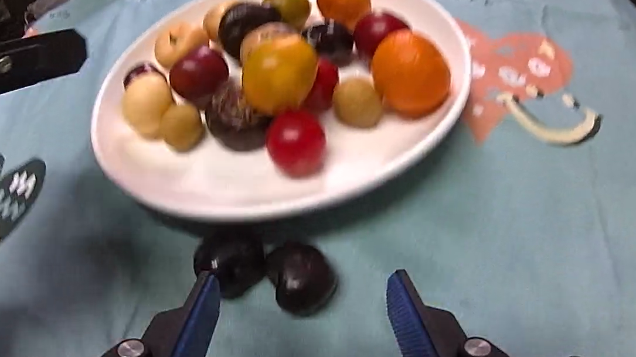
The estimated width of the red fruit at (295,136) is 1 inch.
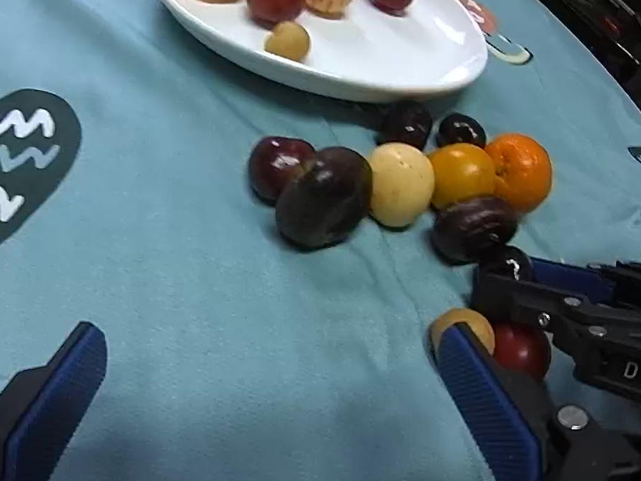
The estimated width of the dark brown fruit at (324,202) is 2 inches.
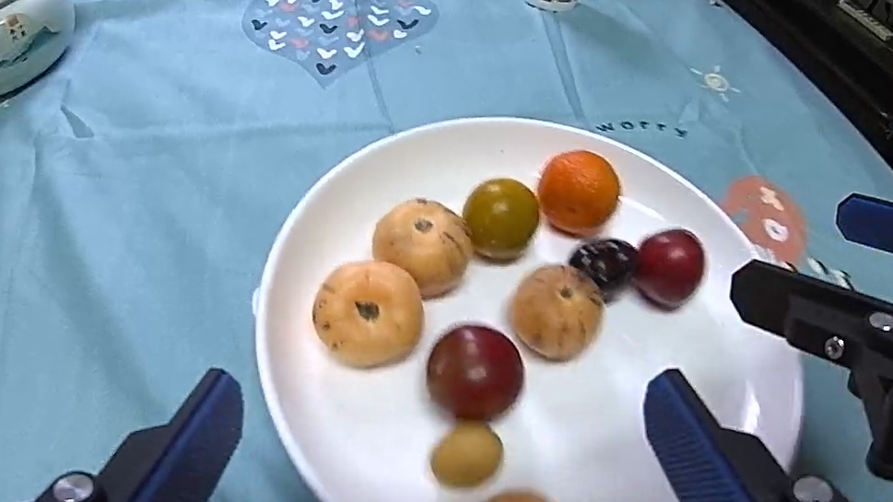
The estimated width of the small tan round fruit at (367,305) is 2 inches.
